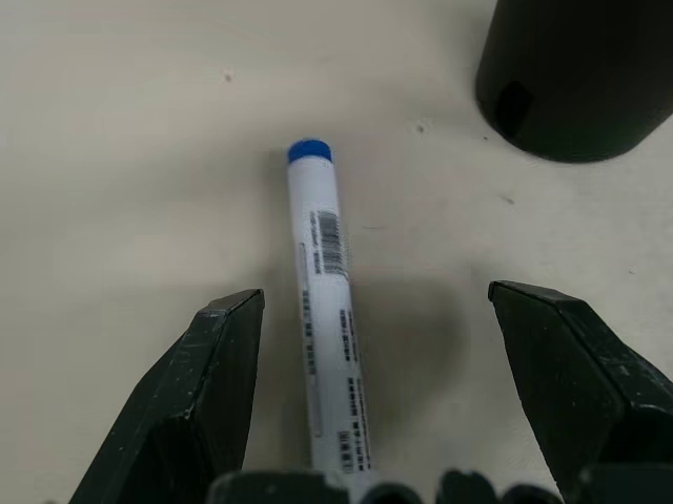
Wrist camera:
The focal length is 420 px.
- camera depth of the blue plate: not in the image
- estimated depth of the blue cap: 4.9 inches
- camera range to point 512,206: 5.3 inches
